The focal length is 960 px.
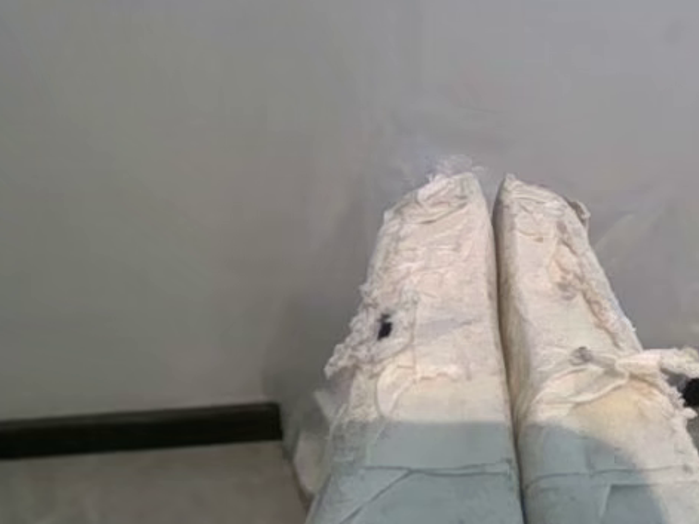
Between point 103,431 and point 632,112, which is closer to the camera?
point 632,112

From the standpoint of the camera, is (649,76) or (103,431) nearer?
(649,76)

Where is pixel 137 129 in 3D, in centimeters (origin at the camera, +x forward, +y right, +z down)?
(65.4, -14.2, -8.8)

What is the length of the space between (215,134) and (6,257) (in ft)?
0.65

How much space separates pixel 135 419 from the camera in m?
0.88

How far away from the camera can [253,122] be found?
65.4cm

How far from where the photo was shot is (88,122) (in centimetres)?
64.9

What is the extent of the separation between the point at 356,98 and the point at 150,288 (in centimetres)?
23.6

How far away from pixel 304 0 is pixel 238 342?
32.2 centimetres

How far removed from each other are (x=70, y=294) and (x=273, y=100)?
24.5cm

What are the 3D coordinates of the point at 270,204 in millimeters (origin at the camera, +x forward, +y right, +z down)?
(704, -57, -41)

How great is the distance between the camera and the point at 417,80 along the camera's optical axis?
63.7cm

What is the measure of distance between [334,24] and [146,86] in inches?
5.09

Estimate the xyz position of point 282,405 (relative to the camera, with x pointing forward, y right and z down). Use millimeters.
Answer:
(875, -60, 130)

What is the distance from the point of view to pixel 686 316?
81.7 centimetres

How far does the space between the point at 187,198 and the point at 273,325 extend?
15.0 cm

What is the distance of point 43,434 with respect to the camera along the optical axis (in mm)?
883

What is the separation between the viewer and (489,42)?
0.62m

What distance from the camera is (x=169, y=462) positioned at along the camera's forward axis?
34.63 inches

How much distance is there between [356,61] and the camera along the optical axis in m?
0.62
